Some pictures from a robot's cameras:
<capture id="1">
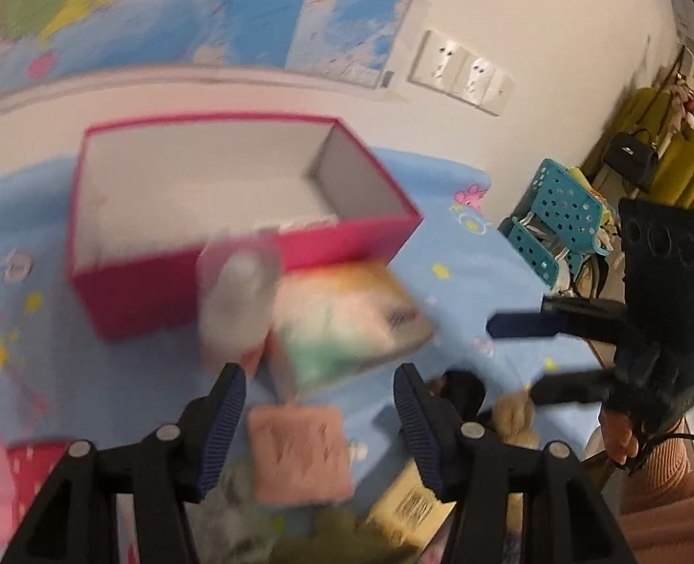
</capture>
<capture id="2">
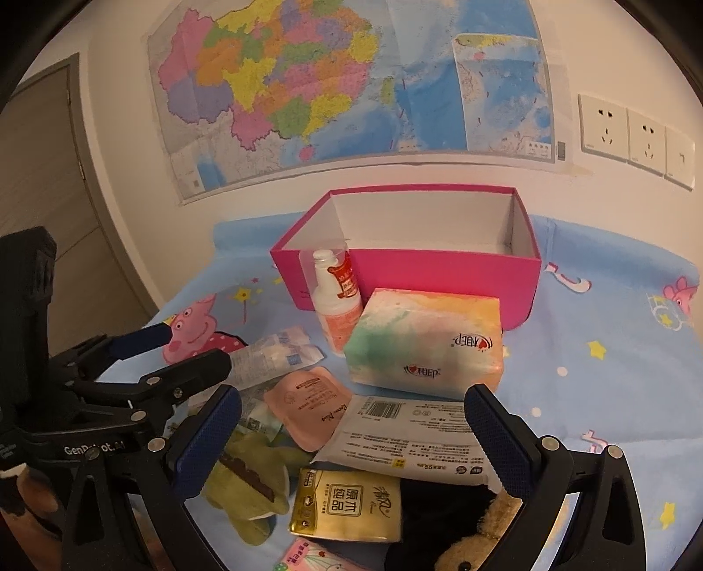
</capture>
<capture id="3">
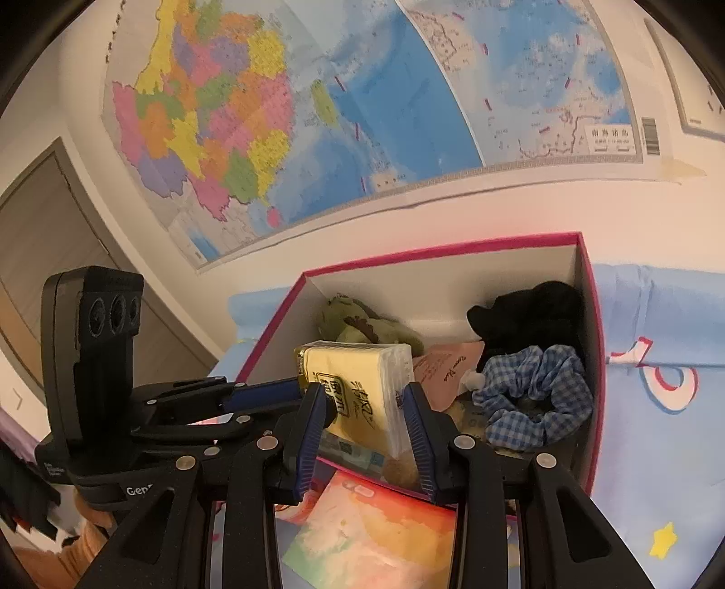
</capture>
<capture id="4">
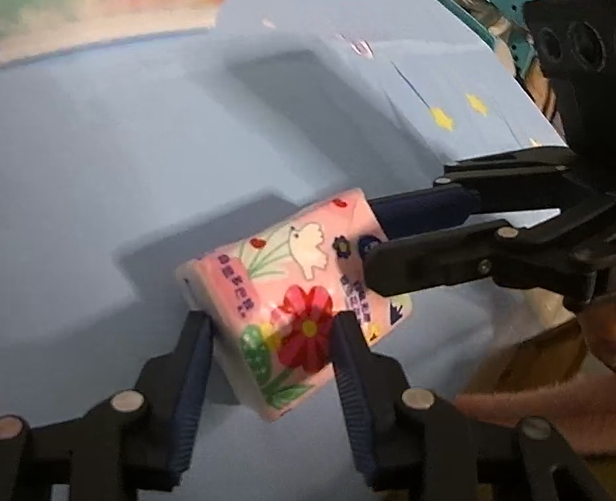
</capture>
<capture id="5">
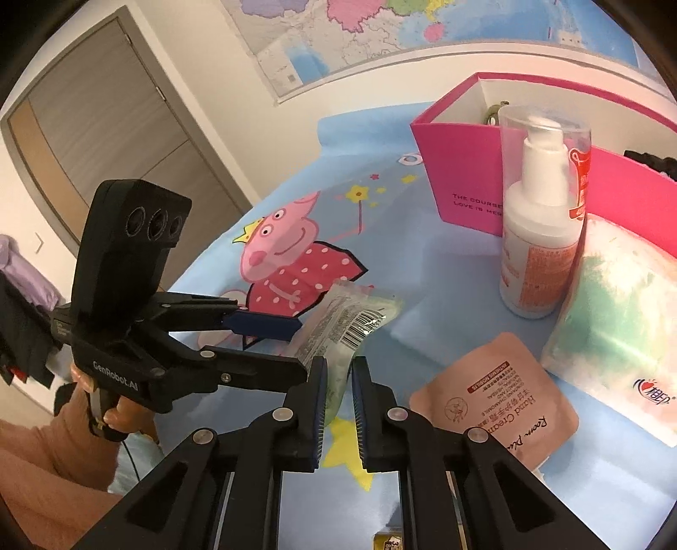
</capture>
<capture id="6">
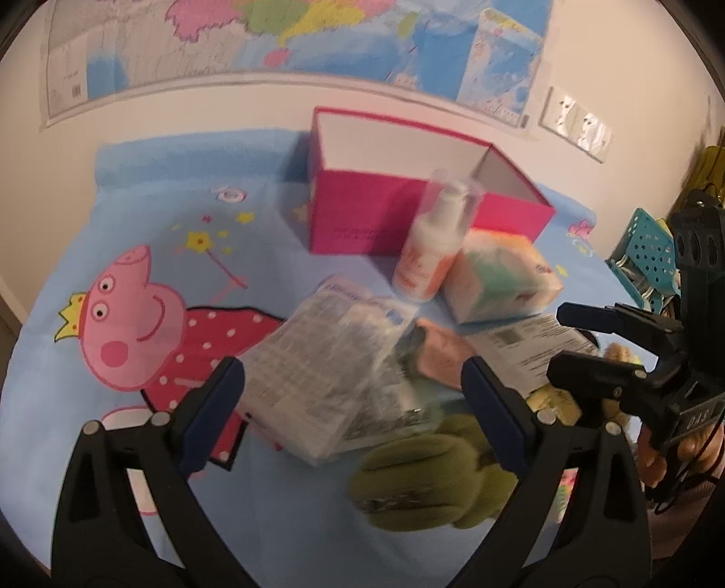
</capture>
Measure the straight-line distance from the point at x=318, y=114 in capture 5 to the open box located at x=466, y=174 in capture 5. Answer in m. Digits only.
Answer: 0.508
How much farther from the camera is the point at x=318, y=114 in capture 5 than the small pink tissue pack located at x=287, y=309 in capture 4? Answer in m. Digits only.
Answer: 0.380
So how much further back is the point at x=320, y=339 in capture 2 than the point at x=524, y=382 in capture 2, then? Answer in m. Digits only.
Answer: 0.102
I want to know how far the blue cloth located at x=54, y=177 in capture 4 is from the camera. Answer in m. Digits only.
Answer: 0.133
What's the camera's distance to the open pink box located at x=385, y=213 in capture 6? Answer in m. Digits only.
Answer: 0.244
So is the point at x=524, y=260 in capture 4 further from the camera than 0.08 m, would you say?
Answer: yep
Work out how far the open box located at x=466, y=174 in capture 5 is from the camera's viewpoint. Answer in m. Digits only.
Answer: 0.153
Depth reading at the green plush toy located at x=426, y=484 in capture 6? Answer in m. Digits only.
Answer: 0.094
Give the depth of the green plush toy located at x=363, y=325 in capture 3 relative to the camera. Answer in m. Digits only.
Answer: 0.246
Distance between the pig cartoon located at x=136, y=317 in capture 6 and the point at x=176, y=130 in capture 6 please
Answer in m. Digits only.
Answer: 0.321
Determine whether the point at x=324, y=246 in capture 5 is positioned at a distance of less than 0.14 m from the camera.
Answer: nope
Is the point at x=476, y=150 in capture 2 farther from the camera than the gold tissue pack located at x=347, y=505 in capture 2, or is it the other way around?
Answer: point at x=476, y=150 in capture 2
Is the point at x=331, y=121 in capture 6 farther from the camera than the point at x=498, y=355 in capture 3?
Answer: yep
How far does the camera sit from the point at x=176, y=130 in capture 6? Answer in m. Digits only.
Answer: 0.324
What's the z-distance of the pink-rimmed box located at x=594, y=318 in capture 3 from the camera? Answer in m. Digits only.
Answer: 0.114
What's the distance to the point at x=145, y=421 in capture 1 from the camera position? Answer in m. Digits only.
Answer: 0.171
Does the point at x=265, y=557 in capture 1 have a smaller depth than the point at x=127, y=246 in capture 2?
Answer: yep
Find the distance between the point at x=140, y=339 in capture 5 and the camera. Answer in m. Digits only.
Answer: 0.110
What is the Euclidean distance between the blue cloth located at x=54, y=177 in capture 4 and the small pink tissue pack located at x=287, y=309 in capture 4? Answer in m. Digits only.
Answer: 0.101
